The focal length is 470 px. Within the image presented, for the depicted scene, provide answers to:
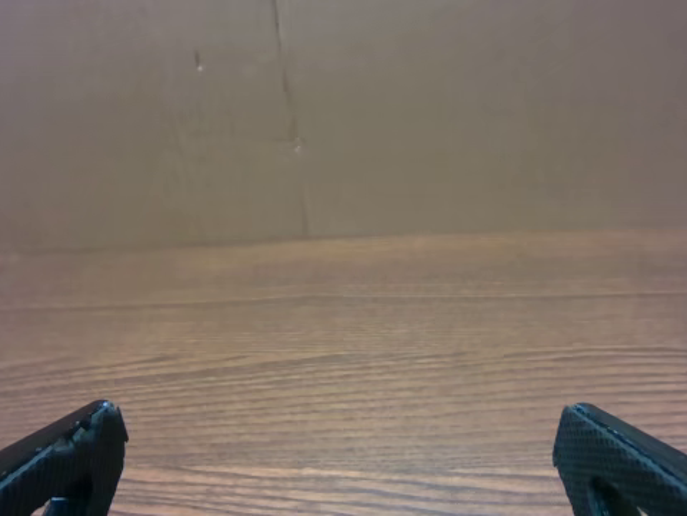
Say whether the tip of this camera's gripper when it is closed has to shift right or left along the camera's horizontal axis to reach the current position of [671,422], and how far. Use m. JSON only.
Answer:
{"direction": "right", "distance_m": 0.224}

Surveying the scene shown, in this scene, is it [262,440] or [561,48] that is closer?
[262,440]

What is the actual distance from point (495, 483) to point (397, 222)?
1.276 ft

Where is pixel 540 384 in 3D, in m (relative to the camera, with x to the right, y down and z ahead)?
(0.151, 0.097, 0.357)

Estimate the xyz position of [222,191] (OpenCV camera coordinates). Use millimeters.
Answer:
(-162, -90, 623)

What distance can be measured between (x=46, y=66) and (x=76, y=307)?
0.975 ft

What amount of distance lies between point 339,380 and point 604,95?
1.459 ft

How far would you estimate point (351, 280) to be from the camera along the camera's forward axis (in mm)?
531

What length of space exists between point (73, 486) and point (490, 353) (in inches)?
14.27

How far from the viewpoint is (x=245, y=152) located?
59.4 cm

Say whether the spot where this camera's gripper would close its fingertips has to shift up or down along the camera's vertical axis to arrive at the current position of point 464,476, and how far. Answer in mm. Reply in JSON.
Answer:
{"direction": "down", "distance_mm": 103}

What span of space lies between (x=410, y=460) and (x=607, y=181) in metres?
0.457

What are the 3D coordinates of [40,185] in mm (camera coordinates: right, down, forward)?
(-421, -101, 637)

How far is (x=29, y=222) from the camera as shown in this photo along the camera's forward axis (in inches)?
26.24

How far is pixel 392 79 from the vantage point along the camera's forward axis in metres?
0.540

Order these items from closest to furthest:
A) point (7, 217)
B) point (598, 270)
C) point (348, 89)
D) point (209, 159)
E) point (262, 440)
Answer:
point (262, 440) < point (598, 270) < point (348, 89) < point (209, 159) < point (7, 217)

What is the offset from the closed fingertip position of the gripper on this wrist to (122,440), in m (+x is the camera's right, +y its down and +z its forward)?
(-0.045, 0.004, 0.001)

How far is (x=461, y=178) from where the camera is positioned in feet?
1.938

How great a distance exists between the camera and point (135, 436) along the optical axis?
0.344 metres

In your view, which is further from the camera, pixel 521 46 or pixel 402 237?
pixel 402 237

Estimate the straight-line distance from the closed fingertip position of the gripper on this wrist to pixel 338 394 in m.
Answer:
0.281

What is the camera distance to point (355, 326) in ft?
1.477

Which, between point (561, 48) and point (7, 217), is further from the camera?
point (7, 217)

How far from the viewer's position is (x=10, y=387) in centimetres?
40.9

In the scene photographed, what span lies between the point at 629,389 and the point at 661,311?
0.125m

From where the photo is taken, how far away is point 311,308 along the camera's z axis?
19.05 inches

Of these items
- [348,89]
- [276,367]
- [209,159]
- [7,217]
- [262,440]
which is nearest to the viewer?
[262,440]
